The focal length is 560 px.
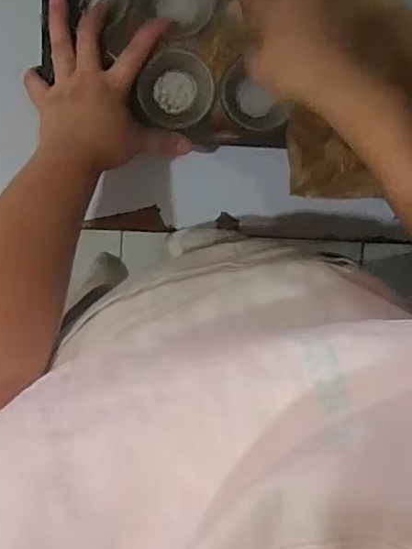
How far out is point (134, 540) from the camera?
0.180 meters

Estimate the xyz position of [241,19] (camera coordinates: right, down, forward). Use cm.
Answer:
(3.4, -24.3, 52.4)

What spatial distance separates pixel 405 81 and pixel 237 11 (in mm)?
171

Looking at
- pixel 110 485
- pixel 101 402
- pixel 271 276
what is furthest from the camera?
pixel 271 276

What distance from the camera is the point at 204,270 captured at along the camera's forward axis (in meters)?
0.373

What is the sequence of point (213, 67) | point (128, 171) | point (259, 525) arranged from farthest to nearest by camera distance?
point (128, 171)
point (213, 67)
point (259, 525)

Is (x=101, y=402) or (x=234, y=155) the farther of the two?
(x=234, y=155)

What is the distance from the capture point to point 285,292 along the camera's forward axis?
326mm

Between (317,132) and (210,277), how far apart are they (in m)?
0.242

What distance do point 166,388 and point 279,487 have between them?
7.1 cm

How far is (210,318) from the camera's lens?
0.994 ft

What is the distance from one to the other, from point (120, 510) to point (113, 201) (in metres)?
0.465

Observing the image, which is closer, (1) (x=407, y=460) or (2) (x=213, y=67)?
(1) (x=407, y=460)

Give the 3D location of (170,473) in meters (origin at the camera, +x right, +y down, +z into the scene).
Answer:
(-0.012, 0.067, 0.195)

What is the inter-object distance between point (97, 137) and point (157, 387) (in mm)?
286

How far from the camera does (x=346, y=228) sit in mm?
592

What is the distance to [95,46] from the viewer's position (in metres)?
0.497

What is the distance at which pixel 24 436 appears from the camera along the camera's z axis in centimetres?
20.3

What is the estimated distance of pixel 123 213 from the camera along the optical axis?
623 mm

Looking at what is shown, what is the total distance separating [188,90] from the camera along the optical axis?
55.8 centimetres

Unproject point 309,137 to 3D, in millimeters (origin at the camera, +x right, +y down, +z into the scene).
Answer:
(99, -132, 534)

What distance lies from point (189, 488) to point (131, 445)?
0.079 ft

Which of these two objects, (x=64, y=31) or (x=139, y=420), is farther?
(x=64, y=31)
